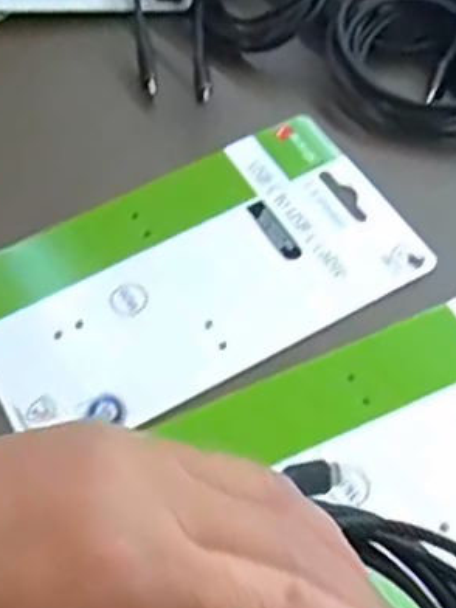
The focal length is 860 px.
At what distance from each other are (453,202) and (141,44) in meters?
0.163

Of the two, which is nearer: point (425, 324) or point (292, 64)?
point (425, 324)

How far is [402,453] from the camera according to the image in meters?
0.316

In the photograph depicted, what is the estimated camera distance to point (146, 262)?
35.7 cm

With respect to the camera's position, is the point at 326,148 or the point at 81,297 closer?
the point at 81,297

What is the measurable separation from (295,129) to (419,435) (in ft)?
0.499

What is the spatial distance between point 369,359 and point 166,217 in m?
0.107

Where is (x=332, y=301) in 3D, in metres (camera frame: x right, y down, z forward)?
(0.042, -0.001, 0.349)

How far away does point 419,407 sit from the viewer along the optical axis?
32.4cm

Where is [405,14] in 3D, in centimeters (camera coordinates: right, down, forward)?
(8.4, -13.7, 40.9)

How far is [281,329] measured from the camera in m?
0.343

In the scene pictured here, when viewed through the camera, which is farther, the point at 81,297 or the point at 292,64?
the point at 292,64

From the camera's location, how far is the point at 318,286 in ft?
1.157

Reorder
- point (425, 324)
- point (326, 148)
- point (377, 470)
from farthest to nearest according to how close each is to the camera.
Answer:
point (326, 148)
point (425, 324)
point (377, 470)

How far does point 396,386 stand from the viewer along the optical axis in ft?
1.081

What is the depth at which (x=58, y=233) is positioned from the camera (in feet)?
1.198

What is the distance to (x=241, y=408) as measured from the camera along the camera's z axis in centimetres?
32.5

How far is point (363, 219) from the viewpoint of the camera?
370mm

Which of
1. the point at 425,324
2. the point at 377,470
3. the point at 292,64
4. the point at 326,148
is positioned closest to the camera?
the point at 377,470

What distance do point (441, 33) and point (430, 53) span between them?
0.011 metres

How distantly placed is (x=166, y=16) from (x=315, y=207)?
0.142 m

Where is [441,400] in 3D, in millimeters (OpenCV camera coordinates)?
(79, 36, 326)

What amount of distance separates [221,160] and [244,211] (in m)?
0.029
